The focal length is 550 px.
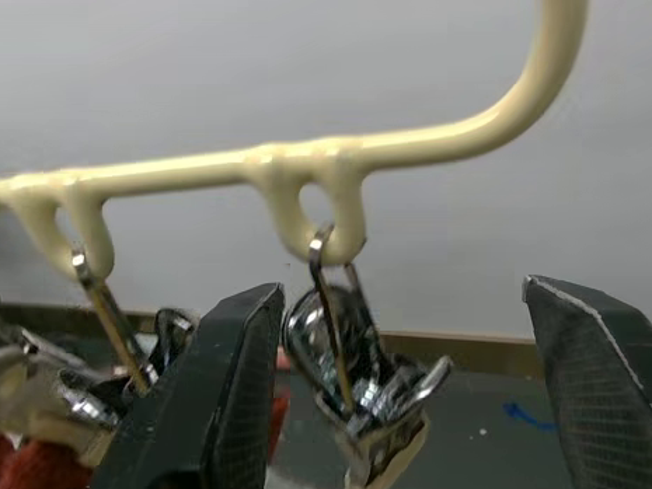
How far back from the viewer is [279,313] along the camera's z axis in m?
0.099

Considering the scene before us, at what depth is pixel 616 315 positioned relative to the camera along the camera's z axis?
0.252ft

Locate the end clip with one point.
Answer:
(365, 408)

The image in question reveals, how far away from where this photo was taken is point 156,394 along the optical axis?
0.070 meters

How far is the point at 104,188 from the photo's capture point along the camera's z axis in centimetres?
11.7

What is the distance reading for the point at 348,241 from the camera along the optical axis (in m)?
0.111

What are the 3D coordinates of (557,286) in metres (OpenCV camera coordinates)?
(0.041, 0.007, 0.095)

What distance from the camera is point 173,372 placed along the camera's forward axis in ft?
0.242

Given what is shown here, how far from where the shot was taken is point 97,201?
11.9 centimetres

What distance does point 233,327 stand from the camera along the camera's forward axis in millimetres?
81

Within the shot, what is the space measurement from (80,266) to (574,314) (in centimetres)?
10.2

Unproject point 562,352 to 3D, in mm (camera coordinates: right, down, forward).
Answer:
(39, 18, 89)

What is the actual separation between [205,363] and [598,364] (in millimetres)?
54

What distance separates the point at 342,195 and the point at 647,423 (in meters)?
0.063
